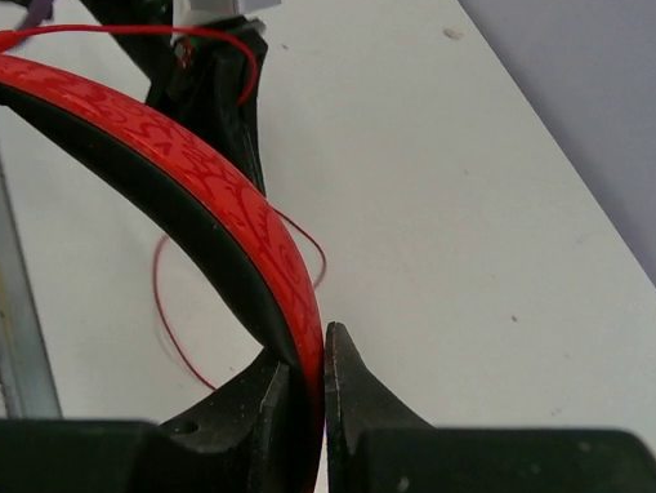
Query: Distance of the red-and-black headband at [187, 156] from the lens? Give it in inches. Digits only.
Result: 4.2
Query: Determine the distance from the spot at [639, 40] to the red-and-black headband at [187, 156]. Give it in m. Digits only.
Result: 0.672
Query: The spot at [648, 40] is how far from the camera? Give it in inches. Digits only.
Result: 23.3
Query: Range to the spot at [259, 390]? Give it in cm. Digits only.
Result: 9.9
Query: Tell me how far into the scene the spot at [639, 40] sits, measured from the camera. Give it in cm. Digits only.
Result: 60.1
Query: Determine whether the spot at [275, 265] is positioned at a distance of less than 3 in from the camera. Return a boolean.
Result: false
